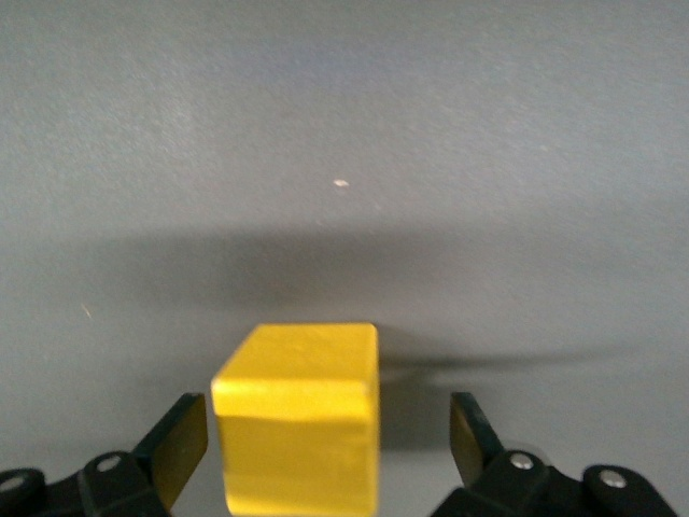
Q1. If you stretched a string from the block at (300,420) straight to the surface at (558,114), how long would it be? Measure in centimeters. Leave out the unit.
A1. 13.8

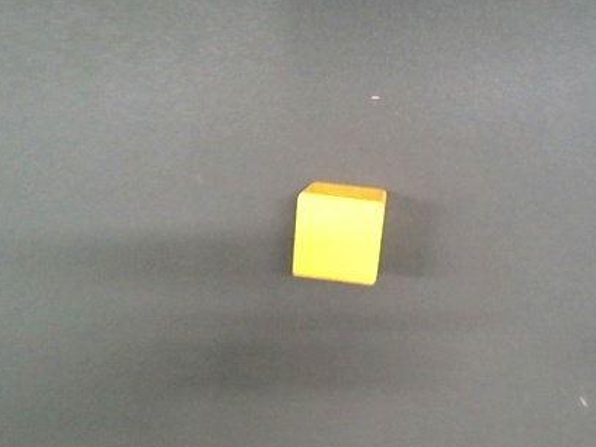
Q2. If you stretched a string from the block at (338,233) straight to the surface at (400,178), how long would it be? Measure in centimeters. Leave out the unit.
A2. 6.9

